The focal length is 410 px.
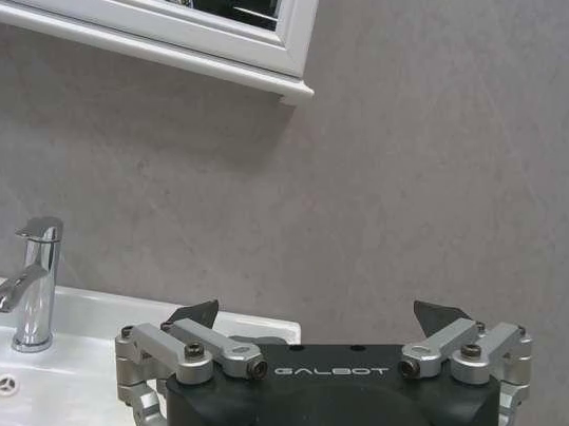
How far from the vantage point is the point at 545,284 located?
79.5 cm

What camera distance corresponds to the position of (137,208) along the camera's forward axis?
0.660m

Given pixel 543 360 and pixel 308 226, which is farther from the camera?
pixel 543 360

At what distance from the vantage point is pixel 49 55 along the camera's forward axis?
605 millimetres

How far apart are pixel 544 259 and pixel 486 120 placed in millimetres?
305

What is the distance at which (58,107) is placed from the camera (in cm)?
61.8

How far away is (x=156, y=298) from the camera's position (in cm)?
68.9

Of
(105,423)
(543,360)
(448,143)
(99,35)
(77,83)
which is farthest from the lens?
(543,360)

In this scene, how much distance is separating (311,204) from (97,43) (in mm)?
391

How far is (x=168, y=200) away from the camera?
0.665 meters

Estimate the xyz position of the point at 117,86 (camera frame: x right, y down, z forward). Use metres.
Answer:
(-0.252, -0.191, 0.625)

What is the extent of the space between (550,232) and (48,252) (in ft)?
2.851

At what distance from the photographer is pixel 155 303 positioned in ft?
2.215

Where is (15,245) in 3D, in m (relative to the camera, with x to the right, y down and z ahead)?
(-0.416, 0.050, 0.641)

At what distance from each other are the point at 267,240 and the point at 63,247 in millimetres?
323

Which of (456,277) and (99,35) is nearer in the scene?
(99,35)

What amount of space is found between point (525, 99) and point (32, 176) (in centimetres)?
84.1

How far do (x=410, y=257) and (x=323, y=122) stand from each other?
0.293 meters

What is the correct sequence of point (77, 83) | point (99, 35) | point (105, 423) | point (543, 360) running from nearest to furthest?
point (99, 35)
point (105, 423)
point (77, 83)
point (543, 360)

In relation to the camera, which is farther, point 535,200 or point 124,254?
point 535,200

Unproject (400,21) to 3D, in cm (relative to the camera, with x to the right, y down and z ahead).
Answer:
(19.2, -31.8, 67.3)

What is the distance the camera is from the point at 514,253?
0.776 metres

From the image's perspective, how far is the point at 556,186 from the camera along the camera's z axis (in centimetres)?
76.6
